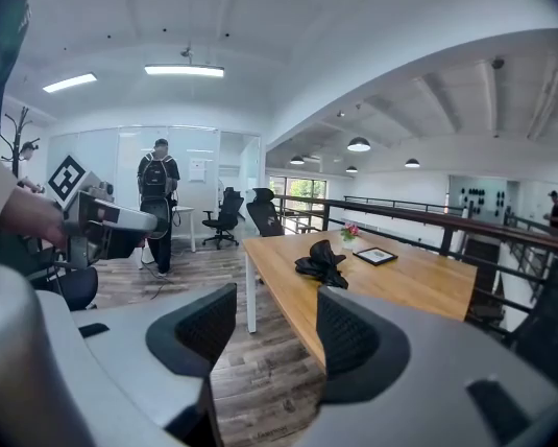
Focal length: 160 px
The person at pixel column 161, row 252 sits 164 cm from the camera.
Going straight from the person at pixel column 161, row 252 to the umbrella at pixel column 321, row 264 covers 193 cm.
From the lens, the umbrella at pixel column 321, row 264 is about 54 cm away.
